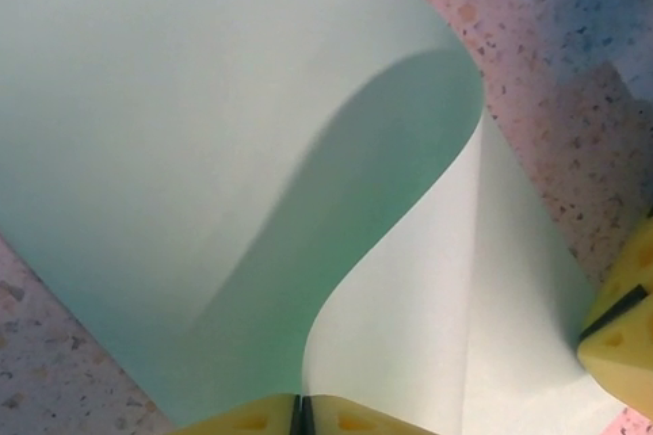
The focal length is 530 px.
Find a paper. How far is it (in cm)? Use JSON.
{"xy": [207, 107], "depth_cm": 10.1}
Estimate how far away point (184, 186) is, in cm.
10.1
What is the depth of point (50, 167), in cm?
9.4
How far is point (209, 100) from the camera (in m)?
0.101
